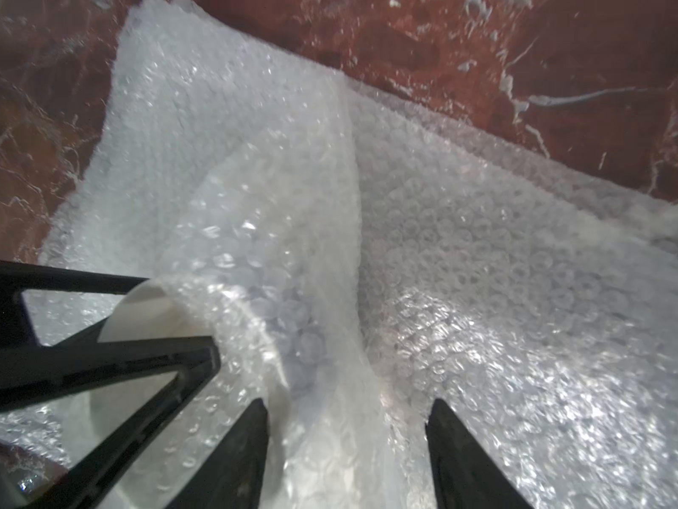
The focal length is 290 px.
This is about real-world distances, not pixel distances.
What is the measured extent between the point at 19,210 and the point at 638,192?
18.69 inches

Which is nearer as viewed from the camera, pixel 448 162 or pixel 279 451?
pixel 279 451

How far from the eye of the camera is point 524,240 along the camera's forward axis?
0.15 m

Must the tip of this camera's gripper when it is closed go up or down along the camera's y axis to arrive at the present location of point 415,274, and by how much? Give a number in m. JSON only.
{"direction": "up", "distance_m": 0.039}

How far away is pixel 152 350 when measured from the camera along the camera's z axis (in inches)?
3.78

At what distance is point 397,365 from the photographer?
0.17 metres

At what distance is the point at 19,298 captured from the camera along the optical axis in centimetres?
14.7

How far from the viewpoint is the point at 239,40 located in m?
0.17

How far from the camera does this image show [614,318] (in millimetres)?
139

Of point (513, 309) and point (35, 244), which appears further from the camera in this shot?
point (35, 244)

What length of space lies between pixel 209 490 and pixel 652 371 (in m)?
0.19

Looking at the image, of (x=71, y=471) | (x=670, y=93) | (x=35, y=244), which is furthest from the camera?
(x=35, y=244)

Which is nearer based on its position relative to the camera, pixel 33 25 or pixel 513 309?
pixel 513 309

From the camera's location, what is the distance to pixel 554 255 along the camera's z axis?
0.482 feet

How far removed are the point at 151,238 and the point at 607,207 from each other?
0.28 m

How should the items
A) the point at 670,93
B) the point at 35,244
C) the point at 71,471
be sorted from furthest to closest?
the point at 35,244
the point at 670,93
the point at 71,471

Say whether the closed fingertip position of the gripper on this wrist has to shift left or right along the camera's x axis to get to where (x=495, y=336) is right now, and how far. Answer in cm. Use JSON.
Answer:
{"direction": "right", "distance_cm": 8.3}

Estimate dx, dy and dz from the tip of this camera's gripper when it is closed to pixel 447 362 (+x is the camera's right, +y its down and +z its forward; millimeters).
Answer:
(59, 8, 67)

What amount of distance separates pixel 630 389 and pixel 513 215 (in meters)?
0.10

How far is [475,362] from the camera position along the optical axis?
15.8 cm

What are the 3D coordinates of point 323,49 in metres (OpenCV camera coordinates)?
(-0.010, -0.125, 0.186)

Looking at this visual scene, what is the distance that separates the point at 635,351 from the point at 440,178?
0.407 feet

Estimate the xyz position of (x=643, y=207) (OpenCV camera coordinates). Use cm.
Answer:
(15.0, -2.1, 13.6)

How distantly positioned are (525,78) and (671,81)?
63 mm

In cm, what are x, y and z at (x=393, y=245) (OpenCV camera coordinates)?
(3.3, -0.5, 17.2)

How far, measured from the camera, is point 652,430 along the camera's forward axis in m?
0.14

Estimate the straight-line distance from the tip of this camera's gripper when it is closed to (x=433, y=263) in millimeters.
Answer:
97
